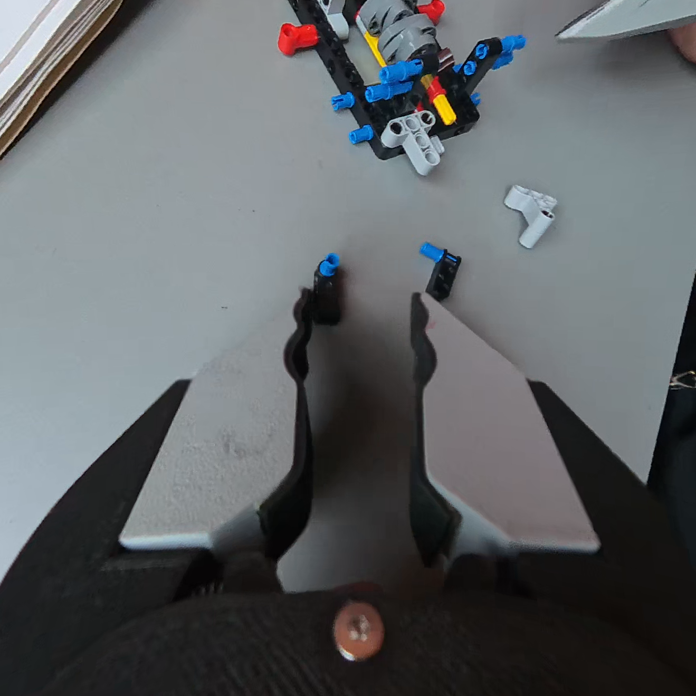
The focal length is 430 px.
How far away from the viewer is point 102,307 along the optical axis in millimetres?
137

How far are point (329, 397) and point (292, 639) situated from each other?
0.332 feet

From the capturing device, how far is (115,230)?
14.3 cm

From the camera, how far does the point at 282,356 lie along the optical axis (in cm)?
10.1

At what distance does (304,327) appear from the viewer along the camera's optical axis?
0.386 feet

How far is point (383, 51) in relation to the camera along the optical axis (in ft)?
0.557

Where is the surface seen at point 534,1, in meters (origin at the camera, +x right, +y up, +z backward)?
(0.107, 0.199, -0.232)

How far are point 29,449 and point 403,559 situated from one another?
11.8 centimetres

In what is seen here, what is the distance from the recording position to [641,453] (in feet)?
0.595

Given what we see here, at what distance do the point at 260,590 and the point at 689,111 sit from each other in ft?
1.129

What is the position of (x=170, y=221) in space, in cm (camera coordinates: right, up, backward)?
(-6.1, 4.4, -14.9)

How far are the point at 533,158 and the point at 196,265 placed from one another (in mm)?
168

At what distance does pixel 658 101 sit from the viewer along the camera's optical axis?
244 millimetres

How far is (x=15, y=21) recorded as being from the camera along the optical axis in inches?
5.34

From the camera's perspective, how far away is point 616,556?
0.061 m

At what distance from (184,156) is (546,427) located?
0.490ft

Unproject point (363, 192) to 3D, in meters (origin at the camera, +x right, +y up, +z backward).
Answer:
(0.007, 0.064, -0.173)

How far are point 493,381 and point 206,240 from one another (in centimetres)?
11.0
